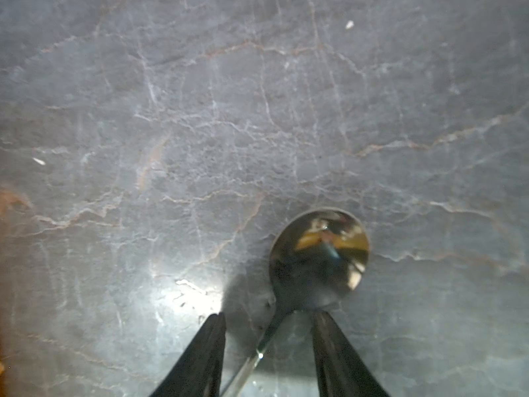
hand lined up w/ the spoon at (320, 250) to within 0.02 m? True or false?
False.

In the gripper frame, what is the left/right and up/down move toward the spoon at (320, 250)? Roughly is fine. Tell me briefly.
It's 2 cm to the right and 3 cm up.

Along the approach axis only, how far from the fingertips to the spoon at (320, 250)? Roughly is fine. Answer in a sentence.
Projected onto the approach axis, the distance from the fingertips to the spoon at (320, 250) comes to 1 cm.

